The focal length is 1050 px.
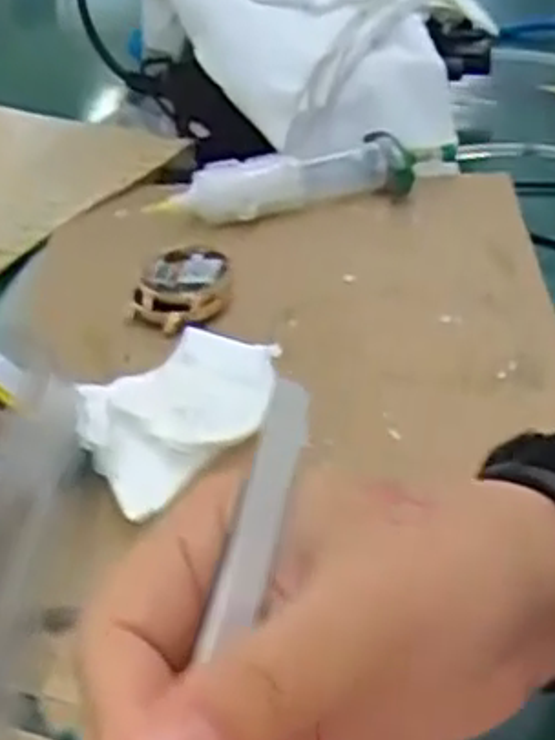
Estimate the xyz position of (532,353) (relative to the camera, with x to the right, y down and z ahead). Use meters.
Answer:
(0.111, -0.007, 0.452)

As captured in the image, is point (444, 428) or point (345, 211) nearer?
point (444, 428)

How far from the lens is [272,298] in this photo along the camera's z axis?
19.30 inches

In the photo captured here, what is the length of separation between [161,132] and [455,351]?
297 millimetres

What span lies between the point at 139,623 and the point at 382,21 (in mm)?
483

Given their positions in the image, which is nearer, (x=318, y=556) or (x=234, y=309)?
(x=318, y=556)

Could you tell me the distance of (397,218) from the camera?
56.9 cm

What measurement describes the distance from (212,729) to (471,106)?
0.609 m

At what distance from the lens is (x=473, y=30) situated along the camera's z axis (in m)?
0.704

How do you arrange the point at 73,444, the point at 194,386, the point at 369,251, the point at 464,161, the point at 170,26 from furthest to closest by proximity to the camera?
the point at 170,26
the point at 464,161
the point at 369,251
the point at 194,386
the point at 73,444

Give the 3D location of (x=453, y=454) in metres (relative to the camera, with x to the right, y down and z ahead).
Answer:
(0.068, 0.032, 0.399)

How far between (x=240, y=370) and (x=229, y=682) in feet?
0.829

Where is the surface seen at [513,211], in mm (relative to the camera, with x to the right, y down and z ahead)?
(133, -90, 583)

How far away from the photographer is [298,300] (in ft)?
1.620

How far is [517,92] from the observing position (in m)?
0.734

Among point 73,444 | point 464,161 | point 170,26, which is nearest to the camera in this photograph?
point 73,444

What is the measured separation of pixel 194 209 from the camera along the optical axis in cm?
55.0

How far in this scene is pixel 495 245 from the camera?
1.782 ft

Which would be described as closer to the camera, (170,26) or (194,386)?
(194,386)

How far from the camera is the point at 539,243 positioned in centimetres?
55.0

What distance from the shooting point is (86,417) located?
39.9 cm

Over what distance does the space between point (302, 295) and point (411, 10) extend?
231mm

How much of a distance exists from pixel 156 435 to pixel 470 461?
0.394 ft
